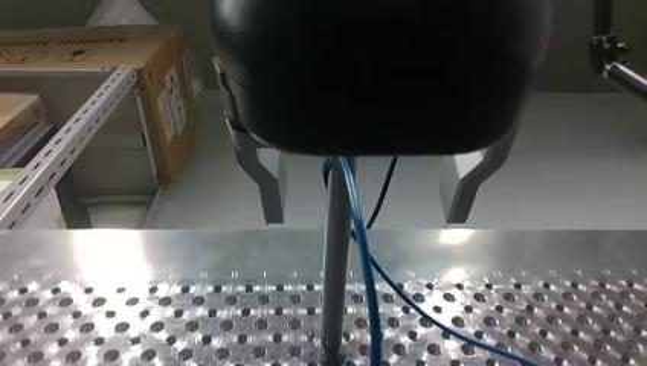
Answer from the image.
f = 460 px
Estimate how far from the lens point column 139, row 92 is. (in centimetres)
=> approximately 137.2 centimetres
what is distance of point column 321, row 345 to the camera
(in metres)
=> approximately 0.263 metres
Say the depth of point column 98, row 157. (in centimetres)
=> approximately 148.6 centimetres
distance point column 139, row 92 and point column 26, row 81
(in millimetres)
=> approximately 303 millimetres
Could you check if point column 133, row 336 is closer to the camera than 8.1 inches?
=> no
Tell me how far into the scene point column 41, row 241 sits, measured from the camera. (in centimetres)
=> approximately 33.3 centimetres
